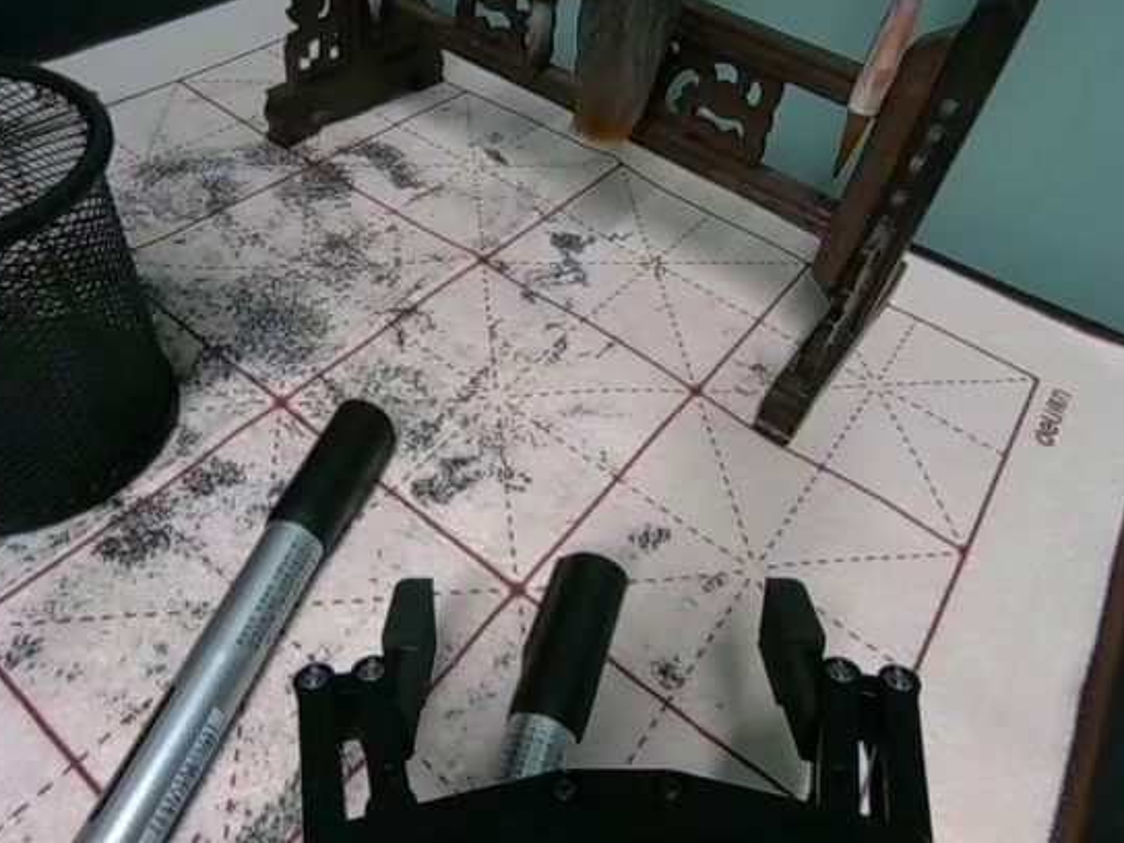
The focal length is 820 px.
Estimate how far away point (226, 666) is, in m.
0.186
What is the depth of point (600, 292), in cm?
31.3
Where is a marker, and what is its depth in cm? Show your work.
Position in the image: (569, 606)
Opposite edges: (523, 659), (598, 681)
Size in the image = √((598 - 523)² + (681 - 659)²) = 78 px
Actual size ≈ 1.9 cm
Distance from the camera = focal length × actual size / size in the image = 820 × 1.9 / 78 = 20.0 cm
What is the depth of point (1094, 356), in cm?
32.2
